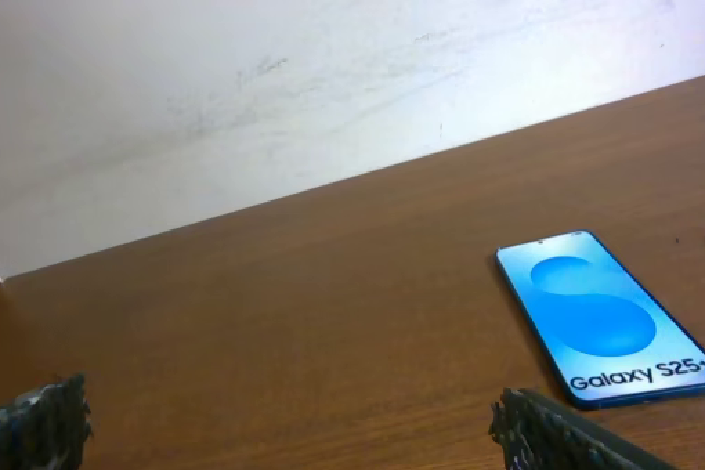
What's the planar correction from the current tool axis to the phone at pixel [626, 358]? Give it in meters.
You'd move 0.189 m to the right and 0.098 m down.
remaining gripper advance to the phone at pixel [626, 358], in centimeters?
Estimated 13.3 cm.
